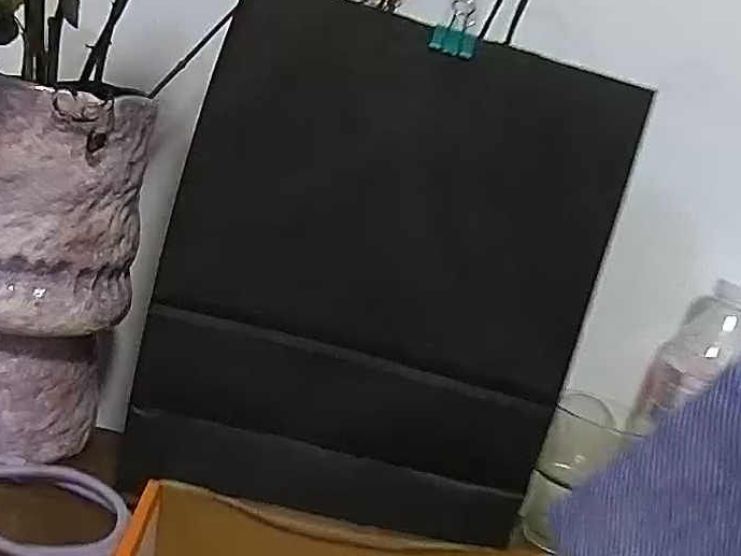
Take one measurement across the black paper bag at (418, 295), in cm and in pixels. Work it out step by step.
Physical size ≈ 25.4 cm
Opposite edges: (168, 219), (578, 344)
Size in pixels = sqrt((578 - 168)^2 + (344 - 219)^2) = 429 px
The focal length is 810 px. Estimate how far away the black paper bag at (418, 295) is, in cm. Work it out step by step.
Distance from the camera = focal length * physical size / size in pixels = 810 * 25.4 / 429 = 48.0 cm
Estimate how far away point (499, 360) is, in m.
0.487
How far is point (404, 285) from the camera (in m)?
0.471
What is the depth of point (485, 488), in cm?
51.2
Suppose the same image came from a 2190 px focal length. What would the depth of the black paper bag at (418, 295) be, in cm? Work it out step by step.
Distance from the camera = focal length * physical size / size in pixels = 2190 * 25.4 / 429 = 129.7 cm
